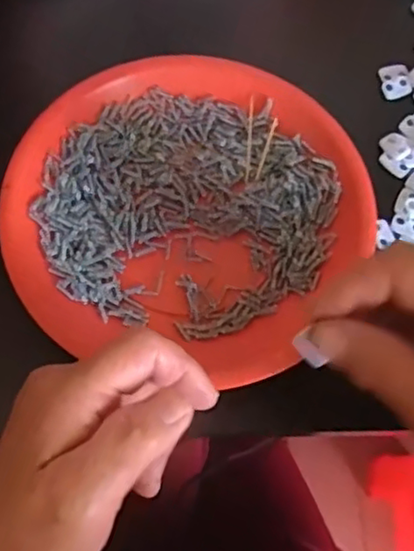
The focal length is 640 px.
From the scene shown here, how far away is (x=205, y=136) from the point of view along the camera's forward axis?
1.257 feet

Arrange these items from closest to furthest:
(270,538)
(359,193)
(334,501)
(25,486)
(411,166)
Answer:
(25,486) < (359,193) < (411,166) < (270,538) < (334,501)

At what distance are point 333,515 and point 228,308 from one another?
0.777 meters

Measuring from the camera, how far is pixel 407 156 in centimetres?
38.8

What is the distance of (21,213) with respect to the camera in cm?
34.0

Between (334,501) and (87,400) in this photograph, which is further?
(334,501)

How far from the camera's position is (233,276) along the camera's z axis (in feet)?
1.164

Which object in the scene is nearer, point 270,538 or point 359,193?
point 359,193

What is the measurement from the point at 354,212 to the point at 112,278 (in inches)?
5.32

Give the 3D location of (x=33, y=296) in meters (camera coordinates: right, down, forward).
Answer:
(-0.088, 0.010, 0.324)

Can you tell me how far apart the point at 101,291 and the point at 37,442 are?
124mm

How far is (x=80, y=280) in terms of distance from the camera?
339 mm

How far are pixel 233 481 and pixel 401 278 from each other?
0.982ft

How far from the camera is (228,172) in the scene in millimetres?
374

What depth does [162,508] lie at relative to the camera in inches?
19.19

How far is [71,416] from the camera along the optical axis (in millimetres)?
233

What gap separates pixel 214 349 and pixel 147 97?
158 mm

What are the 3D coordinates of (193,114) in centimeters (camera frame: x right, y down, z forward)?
(-0.8, -9.7, 38.5)

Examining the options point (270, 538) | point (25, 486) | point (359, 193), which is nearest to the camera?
point (25, 486)

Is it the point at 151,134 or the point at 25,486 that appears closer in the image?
the point at 25,486

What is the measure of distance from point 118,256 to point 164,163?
0.063 meters

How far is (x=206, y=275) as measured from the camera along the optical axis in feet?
1.162

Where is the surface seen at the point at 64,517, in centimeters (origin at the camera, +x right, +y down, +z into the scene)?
(-4.7, 8.0, 21.3)
